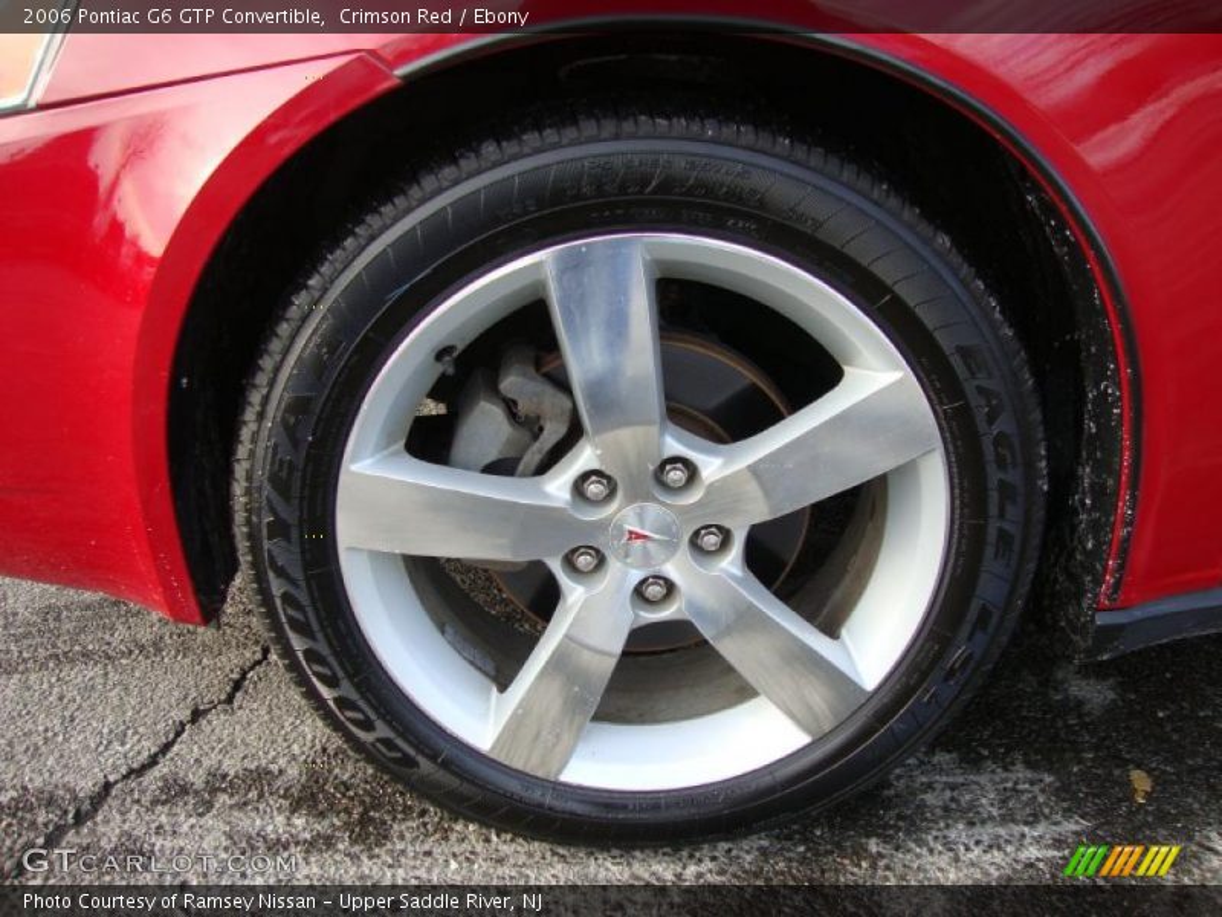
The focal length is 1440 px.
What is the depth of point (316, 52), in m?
1.018
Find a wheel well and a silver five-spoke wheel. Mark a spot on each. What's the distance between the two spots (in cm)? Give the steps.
Wheel well: pixel (711, 71), depth ≈ 111.8 cm
Silver five-spoke wheel: pixel (643, 518), depth ≈ 115.4 cm
Difference across the image ≈ 35.2 cm
Depth difference = 115.4 − 111.8 = 3.6 cm
Straight-line distance = √(difference across the image² + depth difference²) = √(35.2² + 3.6²) = 35.4 cm
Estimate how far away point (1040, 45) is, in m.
1.006
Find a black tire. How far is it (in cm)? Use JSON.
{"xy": [637, 194], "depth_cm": 106.5}
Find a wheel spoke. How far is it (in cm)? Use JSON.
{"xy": [449, 512], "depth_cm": 114.1}
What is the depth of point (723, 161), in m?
1.064
